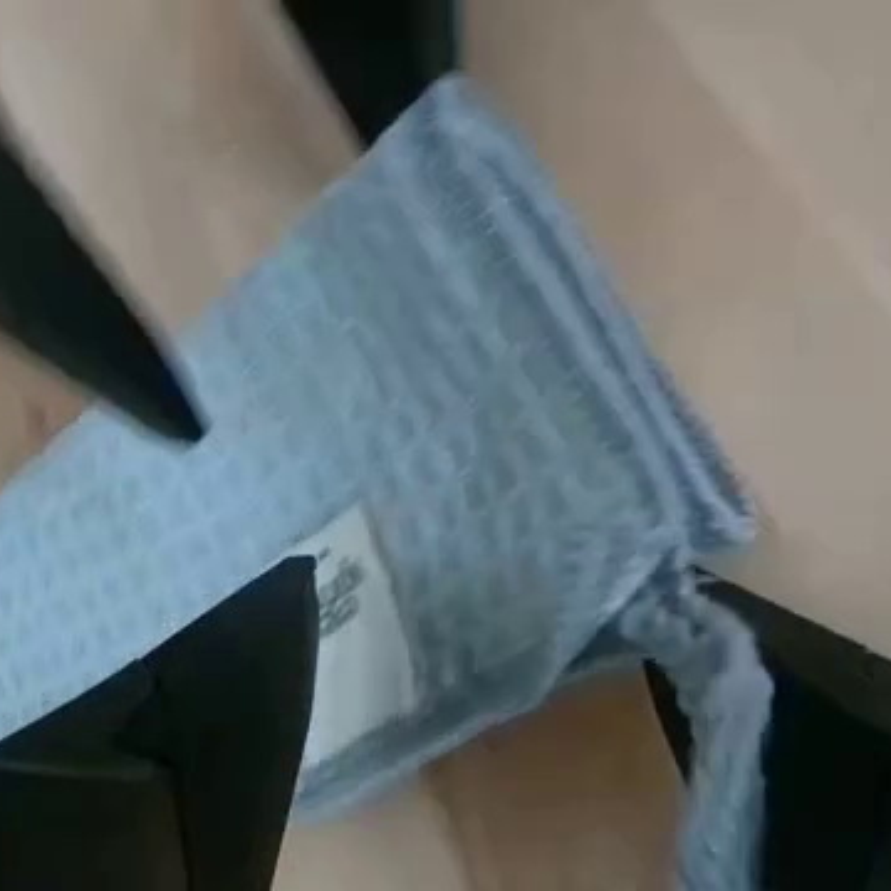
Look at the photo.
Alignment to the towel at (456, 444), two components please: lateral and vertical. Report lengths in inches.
left: 0.1 / up: 0.5
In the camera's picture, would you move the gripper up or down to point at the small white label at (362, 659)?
down
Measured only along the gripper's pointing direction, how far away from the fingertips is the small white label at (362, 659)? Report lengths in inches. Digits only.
0.4
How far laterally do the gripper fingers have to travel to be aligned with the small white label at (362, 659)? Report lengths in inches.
left: 0.7
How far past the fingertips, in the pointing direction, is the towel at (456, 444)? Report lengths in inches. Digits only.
0.8
